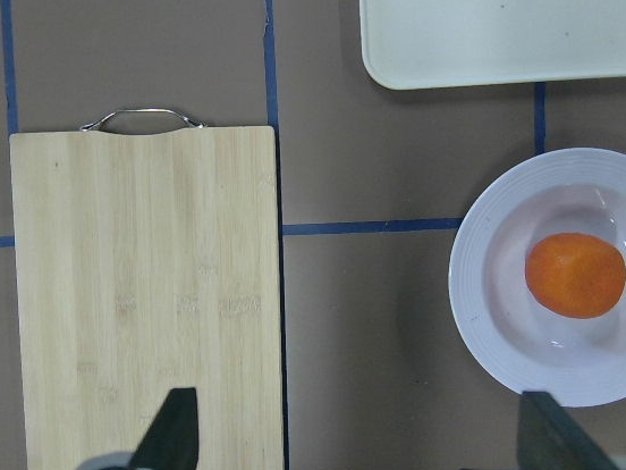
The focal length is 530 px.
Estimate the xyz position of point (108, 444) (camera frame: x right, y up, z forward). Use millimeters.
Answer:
(-192, -197, 491)

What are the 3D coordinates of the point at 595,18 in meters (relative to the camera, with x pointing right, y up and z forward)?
(0.250, 0.191, 0.467)

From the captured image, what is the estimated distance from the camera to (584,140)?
478 mm

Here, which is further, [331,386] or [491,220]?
[331,386]

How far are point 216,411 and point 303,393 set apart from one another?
0.083m

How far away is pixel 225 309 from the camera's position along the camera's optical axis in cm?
48.3

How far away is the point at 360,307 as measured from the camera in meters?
0.491

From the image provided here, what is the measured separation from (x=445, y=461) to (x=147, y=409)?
28.3 centimetres

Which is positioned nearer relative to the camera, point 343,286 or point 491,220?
point 491,220

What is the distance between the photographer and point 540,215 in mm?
468

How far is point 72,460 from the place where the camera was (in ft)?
1.619

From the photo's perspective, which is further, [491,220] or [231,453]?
[231,453]

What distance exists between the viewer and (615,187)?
0.455m

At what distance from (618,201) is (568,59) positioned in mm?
133

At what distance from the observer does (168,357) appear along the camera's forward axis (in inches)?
19.13

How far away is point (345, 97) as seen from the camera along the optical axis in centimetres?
47.7

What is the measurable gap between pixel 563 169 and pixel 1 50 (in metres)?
0.513

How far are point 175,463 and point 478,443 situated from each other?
1.448 feet

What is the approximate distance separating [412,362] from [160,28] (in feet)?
1.262

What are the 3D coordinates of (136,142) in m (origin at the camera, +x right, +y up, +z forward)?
(-0.161, 0.084, 0.476)

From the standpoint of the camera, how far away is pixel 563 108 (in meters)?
0.476
